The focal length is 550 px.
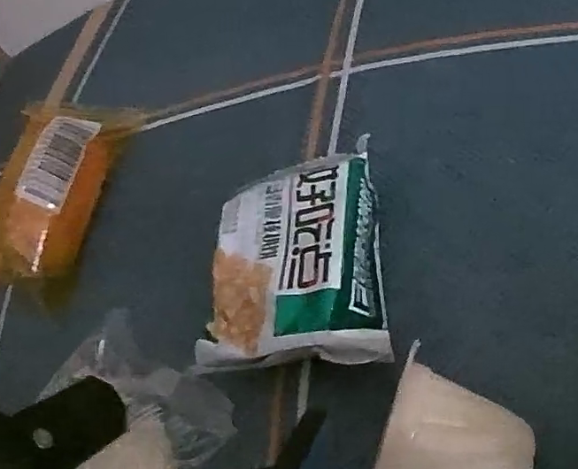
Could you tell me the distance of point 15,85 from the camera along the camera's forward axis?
42.1cm

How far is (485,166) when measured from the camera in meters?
0.17

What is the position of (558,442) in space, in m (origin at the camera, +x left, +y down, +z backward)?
(-0.070, 0.057, -0.125)

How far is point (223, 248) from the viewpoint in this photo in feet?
0.58

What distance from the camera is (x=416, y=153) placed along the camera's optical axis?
0.619ft

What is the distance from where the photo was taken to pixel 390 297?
169 millimetres

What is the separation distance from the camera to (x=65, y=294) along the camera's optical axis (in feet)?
0.83

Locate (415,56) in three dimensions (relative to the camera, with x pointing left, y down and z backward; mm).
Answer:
(-49, -74, -212)

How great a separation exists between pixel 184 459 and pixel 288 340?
0.213 ft

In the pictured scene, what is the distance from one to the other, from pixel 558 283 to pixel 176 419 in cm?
13.0

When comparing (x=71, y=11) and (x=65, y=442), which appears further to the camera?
(x=71, y=11)

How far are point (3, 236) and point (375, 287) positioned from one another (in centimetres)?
17.7

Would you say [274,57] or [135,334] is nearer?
[135,334]

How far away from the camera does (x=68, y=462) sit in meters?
0.12

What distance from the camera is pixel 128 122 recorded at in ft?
0.90

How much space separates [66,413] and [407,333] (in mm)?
102

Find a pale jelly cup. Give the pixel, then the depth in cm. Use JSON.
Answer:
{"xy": [455, 450], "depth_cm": 11.3}

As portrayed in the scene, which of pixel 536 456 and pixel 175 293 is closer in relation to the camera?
pixel 536 456
